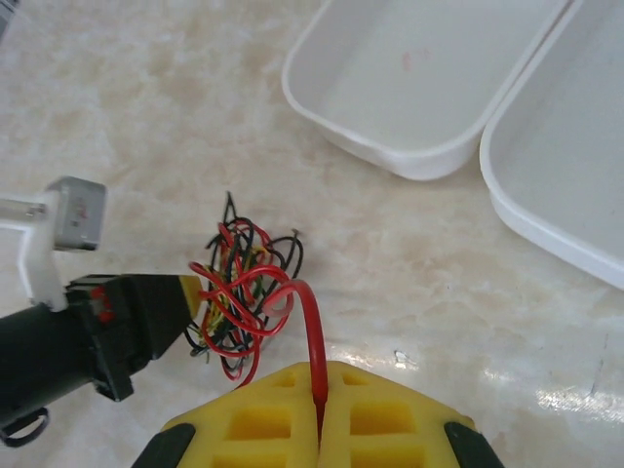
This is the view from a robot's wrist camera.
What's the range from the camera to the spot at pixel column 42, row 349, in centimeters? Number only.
19.3

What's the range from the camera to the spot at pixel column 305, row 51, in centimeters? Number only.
30.8

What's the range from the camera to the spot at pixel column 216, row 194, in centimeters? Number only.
36.6

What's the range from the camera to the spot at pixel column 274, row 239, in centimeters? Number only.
32.8

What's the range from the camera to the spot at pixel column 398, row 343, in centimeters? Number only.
27.2

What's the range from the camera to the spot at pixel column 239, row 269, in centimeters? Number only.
29.4

